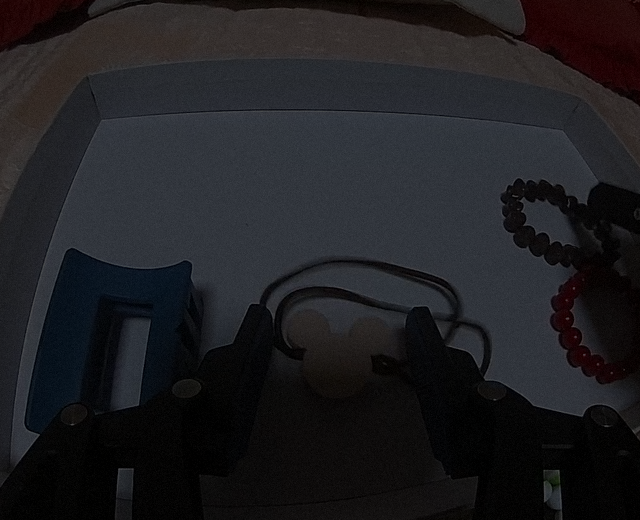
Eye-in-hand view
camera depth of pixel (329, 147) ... 19.8cm.
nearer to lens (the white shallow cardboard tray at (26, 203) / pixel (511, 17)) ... The white shallow cardboard tray at (26, 203).
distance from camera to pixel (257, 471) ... 11.2cm.
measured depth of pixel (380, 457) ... 11.8cm.
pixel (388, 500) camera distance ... 10.0cm.
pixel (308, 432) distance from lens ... 12.1cm.
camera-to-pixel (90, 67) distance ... 22.4cm.
